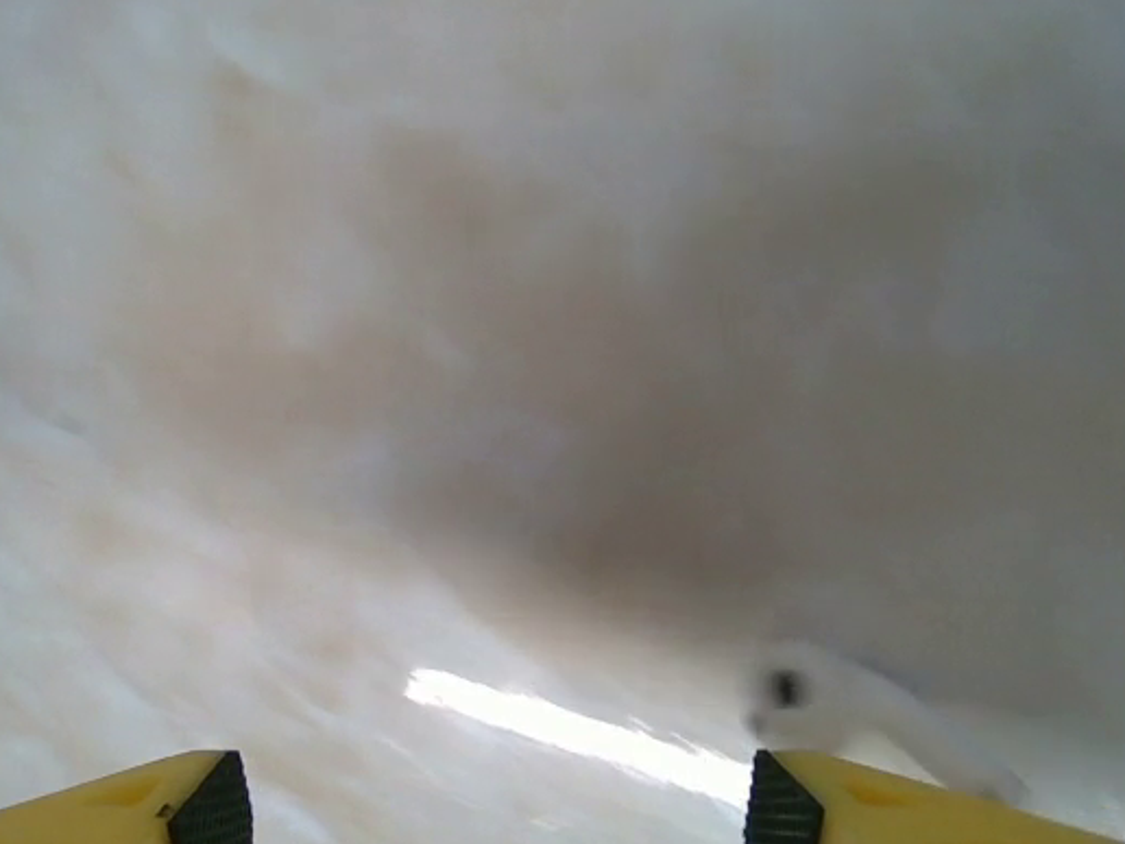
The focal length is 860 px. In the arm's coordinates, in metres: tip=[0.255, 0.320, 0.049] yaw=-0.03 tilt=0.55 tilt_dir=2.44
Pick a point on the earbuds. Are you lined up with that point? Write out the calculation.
Earbuds: pixel (823, 701)
Spot straight below the gripper: (613, 676)
Error right in the picture ~ 0.029 m
Error up in the picture ~ 0.001 m
Picture right, in the arm's axes = (cos(yaw), sin(yaw)) = (cos(-0.03), sin(-0.03)) = (1.000, -0.030)
Picture up, in the arm's axes = (-sin(yaw), cos(yaw)) = (0.030, 1.000)
Move = error right * picture right + error up * picture up = 0.029 * (1.000, -0.030) + 0.001 * (0.030, 1.000) = (0.029, 0.000) m
New position = tip + move = (0.255, 0.320) + (0.029, 0.000) = (0.284, 0.320) m
Length of the move = sqrt(0.029**2 + 0.000**2) = 0.029 m
Lined up (within 0.02 m)? 0.029 >= 0.02, so no
